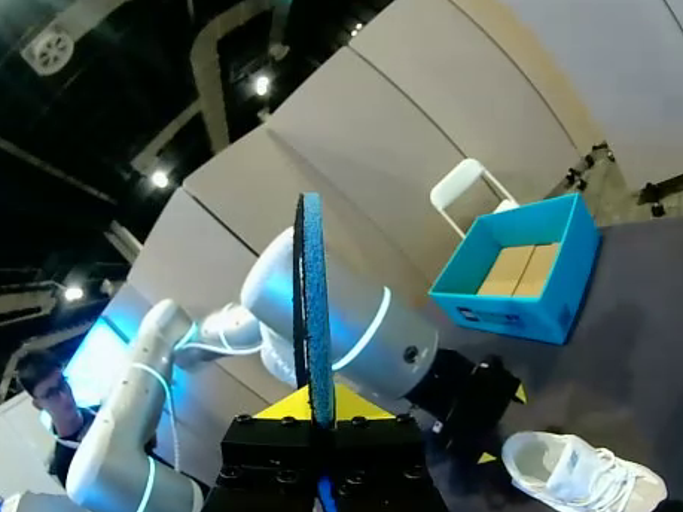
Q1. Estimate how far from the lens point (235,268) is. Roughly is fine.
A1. 65 in

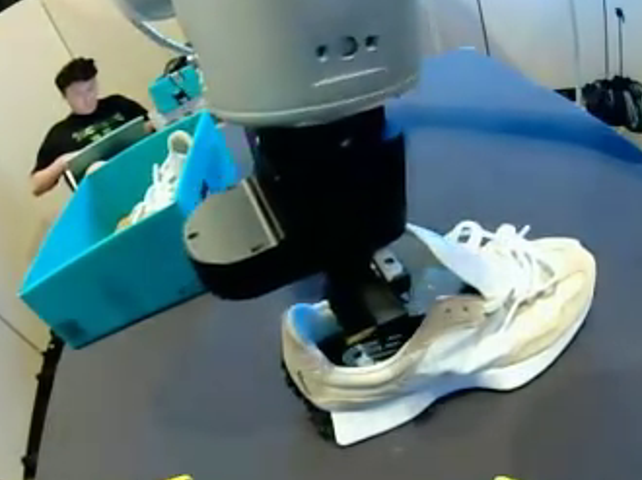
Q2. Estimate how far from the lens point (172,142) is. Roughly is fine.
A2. 29 in

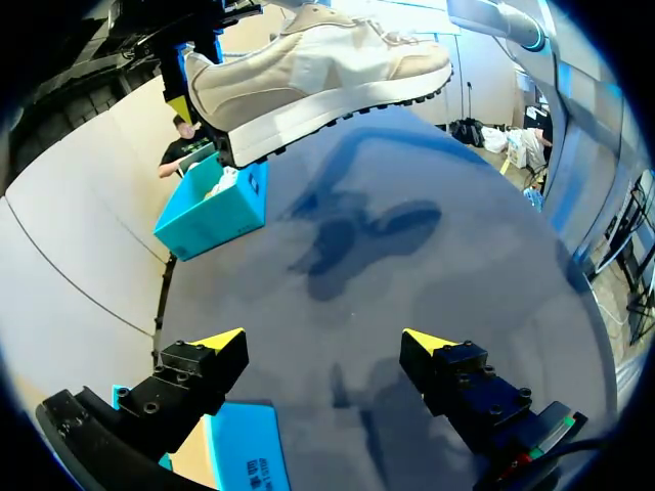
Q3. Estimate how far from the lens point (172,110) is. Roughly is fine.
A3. 65 in

